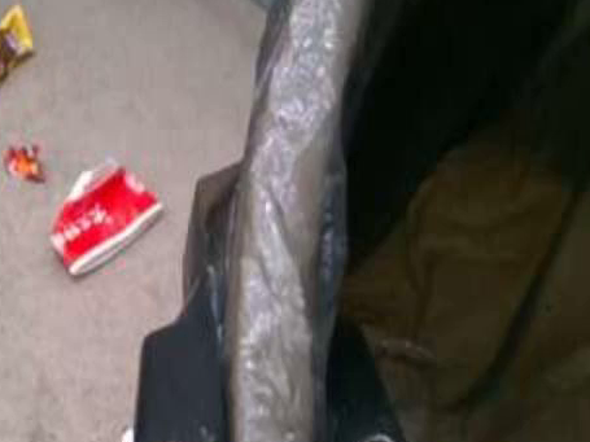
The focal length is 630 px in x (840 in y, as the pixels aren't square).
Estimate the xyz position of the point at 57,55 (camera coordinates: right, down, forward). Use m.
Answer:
(-0.394, -0.209, 1.029)

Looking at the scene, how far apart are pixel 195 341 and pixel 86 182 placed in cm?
66.3

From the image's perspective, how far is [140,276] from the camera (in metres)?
0.689

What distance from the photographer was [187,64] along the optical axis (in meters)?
1.068

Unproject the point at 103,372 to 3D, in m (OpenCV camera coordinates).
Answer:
(-0.183, 0.109, 0.585)

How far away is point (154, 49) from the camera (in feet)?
3.578

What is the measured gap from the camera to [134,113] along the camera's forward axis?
936 millimetres

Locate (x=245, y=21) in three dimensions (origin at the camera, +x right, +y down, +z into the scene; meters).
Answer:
(-0.094, -0.279, 1.217)

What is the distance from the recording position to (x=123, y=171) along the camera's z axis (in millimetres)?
777

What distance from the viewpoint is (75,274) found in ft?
2.198

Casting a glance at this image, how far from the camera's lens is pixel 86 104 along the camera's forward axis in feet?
3.065

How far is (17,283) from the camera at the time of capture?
645 millimetres

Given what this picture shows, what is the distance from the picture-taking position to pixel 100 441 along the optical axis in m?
0.530
